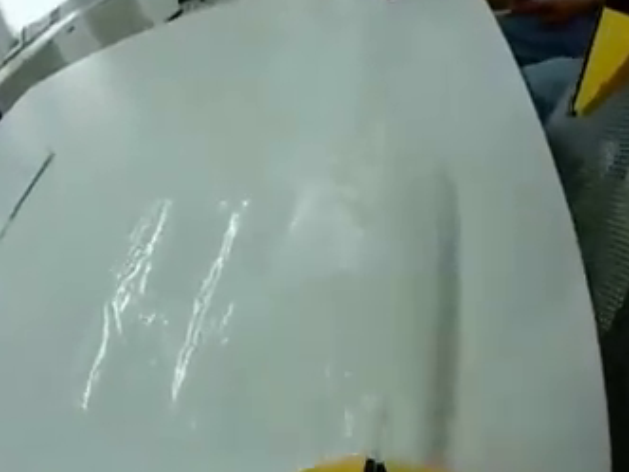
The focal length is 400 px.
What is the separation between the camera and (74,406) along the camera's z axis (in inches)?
8.60

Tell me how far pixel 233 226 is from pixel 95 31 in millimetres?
3985

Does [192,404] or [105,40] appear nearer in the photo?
[192,404]

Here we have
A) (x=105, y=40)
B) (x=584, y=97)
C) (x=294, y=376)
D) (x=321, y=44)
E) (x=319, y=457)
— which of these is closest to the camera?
(x=584, y=97)

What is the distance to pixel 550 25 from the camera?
69.6 centimetres

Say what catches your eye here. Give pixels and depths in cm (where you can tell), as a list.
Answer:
- bag (294, 300): 22.4 cm
- table (0, 442)

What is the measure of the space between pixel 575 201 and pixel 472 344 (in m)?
0.129

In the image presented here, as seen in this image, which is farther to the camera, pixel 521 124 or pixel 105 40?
pixel 105 40

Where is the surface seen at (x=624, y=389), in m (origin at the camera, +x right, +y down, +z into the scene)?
(0.159, 0.077, 0.150)

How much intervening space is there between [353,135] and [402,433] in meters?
0.220

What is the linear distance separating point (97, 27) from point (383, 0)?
376.9cm

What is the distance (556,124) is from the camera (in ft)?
0.833

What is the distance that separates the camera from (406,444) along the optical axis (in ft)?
0.521

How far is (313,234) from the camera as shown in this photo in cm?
25.1

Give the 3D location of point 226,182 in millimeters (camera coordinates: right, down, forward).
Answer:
(-70, -42, 309)

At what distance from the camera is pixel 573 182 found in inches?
8.98

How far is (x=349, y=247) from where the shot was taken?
0.237 m

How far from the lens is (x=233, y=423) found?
18.7 cm
